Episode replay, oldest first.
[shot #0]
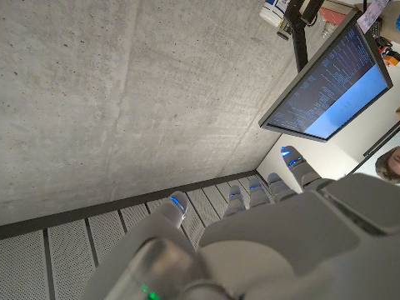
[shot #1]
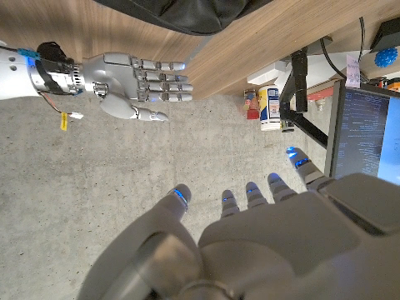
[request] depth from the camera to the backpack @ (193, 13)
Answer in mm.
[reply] 269 mm
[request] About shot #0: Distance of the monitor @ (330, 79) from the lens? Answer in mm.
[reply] 588 mm
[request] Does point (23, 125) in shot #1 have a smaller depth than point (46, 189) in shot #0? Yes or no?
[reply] yes
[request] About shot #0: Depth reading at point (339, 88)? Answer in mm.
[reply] 647 mm
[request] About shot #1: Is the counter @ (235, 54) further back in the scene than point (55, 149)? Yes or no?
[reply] no
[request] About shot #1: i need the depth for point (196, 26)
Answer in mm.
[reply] 294 mm
